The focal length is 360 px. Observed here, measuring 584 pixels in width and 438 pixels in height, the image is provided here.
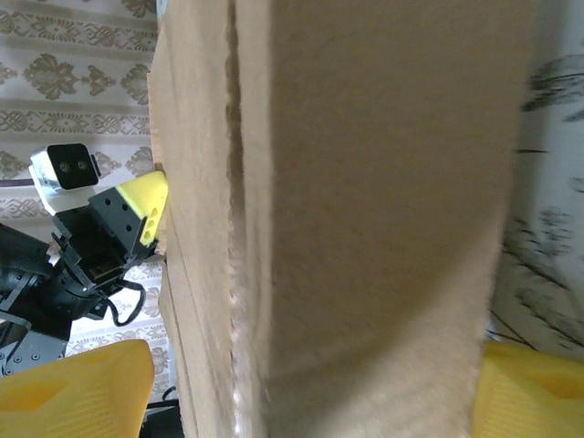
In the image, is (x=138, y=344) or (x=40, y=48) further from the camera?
(x=40, y=48)

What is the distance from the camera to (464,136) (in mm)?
64

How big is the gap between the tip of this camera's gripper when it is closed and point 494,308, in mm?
53

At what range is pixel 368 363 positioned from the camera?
0.069 metres

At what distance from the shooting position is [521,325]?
87 millimetres

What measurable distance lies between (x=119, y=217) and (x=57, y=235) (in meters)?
0.069

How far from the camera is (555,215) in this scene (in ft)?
0.258

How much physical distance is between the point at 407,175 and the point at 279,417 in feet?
0.164

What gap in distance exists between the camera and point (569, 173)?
0.076 metres

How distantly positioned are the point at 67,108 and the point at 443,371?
68.1 centimetres

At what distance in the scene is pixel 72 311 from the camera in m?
0.351

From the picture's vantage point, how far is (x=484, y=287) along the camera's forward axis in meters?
0.074

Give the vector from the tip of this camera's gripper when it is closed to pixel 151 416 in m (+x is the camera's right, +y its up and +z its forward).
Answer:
(-0.182, -0.213, 0.351)

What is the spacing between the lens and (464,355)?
0.077 m

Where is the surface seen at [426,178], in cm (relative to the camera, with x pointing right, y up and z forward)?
(2.3, 0.7, 6.3)

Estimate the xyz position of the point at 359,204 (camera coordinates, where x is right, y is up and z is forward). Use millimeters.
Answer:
(11, 2, 60)

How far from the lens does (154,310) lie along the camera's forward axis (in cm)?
73.5

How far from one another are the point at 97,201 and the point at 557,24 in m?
0.307

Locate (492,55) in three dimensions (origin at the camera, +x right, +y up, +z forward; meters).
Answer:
(0.035, 0.029, 0.062)

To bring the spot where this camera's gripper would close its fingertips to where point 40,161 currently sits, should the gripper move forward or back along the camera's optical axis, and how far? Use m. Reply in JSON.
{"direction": "forward", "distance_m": 0.222}

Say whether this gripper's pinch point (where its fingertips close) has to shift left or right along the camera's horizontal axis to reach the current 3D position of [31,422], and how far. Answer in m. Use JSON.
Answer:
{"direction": "left", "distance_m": 0.044}

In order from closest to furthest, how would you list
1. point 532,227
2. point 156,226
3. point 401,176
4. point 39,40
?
point 401,176
point 532,227
point 156,226
point 39,40

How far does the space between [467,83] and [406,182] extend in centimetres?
2.0

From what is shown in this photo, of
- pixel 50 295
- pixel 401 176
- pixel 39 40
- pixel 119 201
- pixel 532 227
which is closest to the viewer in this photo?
pixel 401 176

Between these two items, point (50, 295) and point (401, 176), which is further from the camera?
point (50, 295)

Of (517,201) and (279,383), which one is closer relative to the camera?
(279,383)
